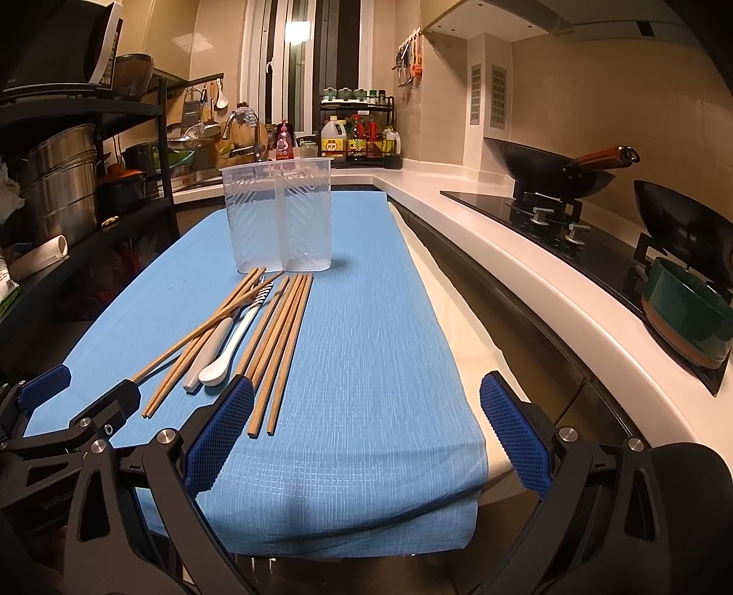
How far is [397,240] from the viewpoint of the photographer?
0.50m

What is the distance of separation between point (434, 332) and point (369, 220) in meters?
0.39

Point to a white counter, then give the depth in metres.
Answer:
[527, 284], 0.277 metres

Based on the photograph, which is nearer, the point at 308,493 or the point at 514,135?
the point at 308,493

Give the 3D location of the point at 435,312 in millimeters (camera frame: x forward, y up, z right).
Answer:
(304, -14, 77)

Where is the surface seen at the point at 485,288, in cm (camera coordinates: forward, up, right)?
(36.5, 1.7, 16.5)

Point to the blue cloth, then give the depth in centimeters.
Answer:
[367, 321], 28.7 centimeters

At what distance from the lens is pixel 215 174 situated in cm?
131.1

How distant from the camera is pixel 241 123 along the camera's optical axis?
1.05 meters

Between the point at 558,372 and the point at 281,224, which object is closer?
the point at 558,372

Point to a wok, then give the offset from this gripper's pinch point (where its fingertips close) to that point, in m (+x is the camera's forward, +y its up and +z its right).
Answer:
[550, 170], offset (0.297, 0.294, 0.364)

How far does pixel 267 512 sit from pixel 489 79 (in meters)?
1.35

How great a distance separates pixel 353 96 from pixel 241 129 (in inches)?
23.28

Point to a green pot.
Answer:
(687,316)

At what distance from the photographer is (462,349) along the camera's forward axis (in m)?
0.25

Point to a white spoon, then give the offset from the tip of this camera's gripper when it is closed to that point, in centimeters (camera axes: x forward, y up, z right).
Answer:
[229, 353], offset (9.9, -1.1, -12.3)

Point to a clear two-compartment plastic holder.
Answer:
(280, 215)

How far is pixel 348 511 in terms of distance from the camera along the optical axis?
5.02 inches

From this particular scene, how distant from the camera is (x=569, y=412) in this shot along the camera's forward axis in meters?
0.23

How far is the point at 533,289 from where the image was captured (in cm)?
26.7

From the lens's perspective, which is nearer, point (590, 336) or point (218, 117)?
point (590, 336)

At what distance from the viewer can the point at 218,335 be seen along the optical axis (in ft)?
0.80

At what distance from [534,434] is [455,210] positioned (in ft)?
1.66
